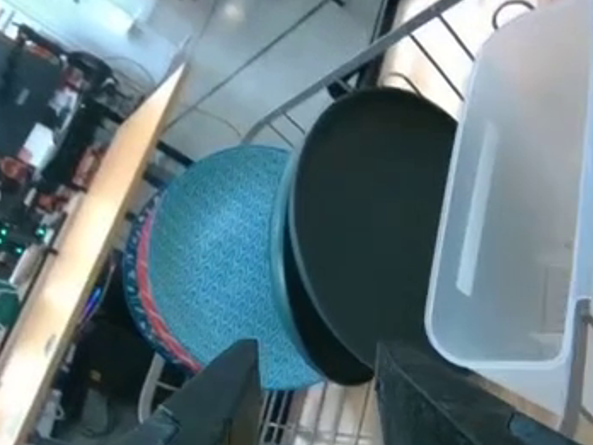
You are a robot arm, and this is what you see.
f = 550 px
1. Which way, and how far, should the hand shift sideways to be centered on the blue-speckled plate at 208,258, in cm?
left 6.2 cm
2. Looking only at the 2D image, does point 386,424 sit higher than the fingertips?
no
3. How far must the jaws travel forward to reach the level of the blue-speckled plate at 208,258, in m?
0.339 m
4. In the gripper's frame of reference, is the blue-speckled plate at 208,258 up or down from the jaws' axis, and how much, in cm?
down 9.6 cm
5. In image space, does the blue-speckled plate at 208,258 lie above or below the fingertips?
above
